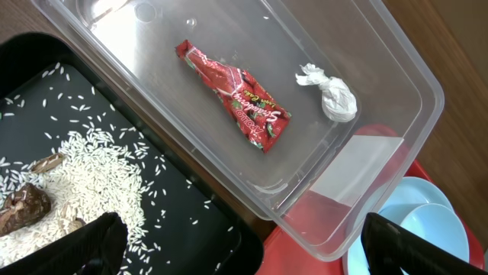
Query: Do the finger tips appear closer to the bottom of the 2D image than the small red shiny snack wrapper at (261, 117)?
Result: yes
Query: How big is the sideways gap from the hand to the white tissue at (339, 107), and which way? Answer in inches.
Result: 4.1 inches right
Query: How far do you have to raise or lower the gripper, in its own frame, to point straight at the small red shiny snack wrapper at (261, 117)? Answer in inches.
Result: 0.9 inches down
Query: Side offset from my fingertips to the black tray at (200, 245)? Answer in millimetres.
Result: 43 millimetres left
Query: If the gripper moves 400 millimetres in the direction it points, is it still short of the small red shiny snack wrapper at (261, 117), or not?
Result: no
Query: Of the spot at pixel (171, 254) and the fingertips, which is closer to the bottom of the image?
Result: the spot at pixel (171, 254)
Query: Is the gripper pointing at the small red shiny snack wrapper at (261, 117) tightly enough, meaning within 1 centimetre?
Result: no
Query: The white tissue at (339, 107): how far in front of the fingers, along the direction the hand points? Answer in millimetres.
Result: 186 millimetres
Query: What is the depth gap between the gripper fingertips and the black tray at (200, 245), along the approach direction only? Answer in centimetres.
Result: 10.5 centimetres
